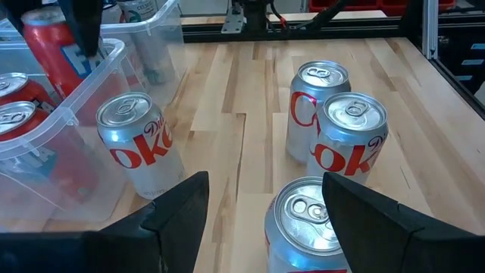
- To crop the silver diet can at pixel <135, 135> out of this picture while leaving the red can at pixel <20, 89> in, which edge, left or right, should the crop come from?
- Right
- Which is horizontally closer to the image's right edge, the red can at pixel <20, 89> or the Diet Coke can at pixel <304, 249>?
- The Diet Coke can
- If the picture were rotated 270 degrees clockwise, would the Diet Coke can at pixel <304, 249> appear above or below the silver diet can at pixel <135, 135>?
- Above
